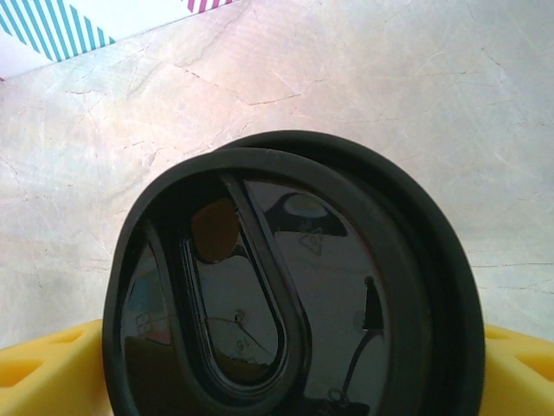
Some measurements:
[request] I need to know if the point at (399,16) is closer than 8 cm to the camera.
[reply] No.
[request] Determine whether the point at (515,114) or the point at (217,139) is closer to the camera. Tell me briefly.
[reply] It looks like the point at (515,114) is nearer.
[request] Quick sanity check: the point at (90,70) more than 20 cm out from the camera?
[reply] Yes.
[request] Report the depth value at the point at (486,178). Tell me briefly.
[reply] 16.1 cm, roughly.
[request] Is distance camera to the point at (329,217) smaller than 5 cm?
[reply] No.
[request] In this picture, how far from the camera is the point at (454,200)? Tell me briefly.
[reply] 16.5 cm or so.
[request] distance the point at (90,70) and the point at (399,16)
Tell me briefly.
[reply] approx 27.2 cm
